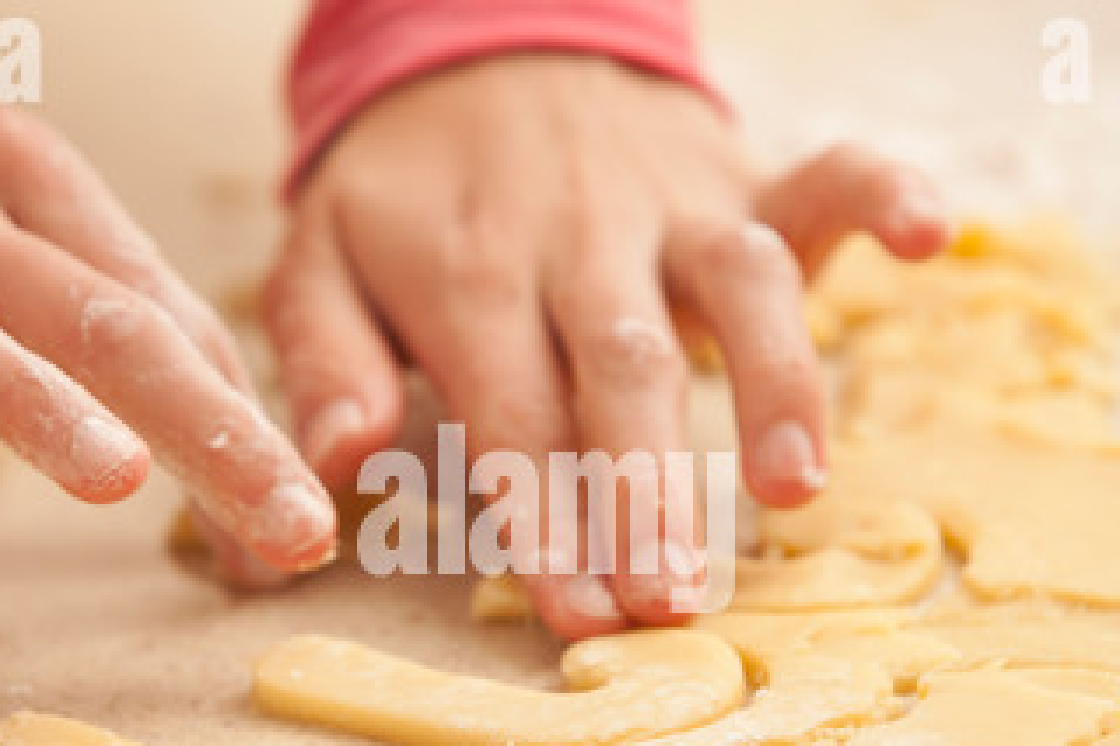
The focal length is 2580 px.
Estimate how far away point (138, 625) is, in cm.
41.4
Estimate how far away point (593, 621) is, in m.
0.386
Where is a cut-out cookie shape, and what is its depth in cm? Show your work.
Position in the image: (502, 709)
Edges: (257, 698), (743, 691)
Size in pixels = √((743 − 257)² + (698 − 691)²) = 486 px
Physical size ≈ 7.0 cm
Distance = focal length × physical size ÷ size in pixels = 2580 × 7.0 ÷ 486 = 37.2 cm
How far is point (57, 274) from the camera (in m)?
0.382
